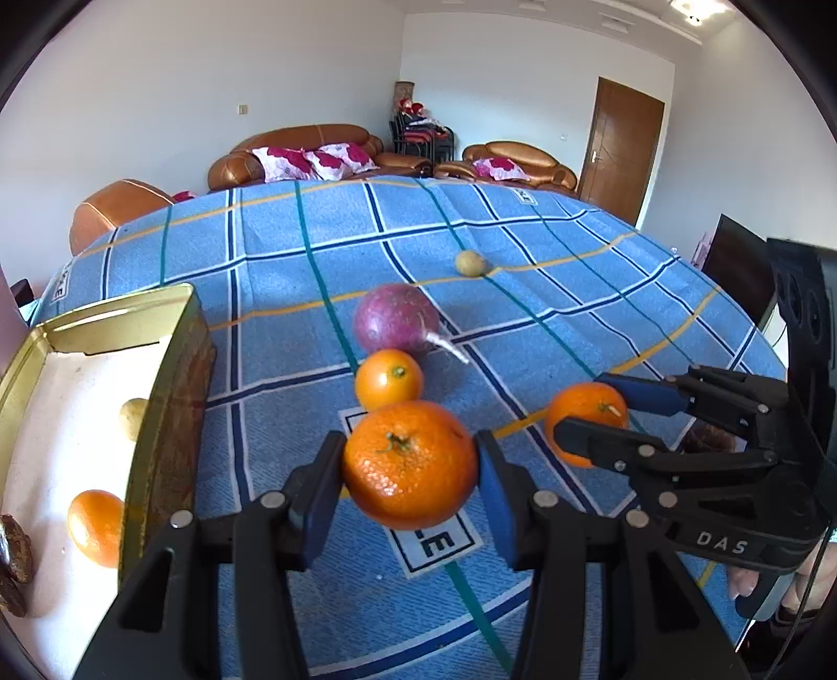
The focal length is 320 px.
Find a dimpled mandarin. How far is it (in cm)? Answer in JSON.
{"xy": [410, 464], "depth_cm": 9.2}
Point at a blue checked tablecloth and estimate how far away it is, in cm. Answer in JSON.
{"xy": [523, 293], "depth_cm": 28.0}
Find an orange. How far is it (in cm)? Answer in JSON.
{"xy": [583, 414], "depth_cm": 13.5}
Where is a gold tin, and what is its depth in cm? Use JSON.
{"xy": [172, 397], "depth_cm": 12.2}
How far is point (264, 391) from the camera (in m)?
0.177
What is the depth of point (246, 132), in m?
1.943
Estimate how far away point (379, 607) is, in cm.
9.9
